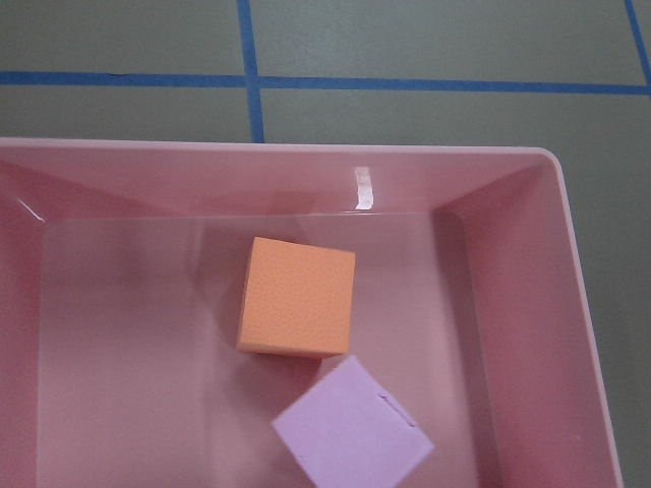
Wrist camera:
width across the orange block at pixel 299,285 = 0.06 meters
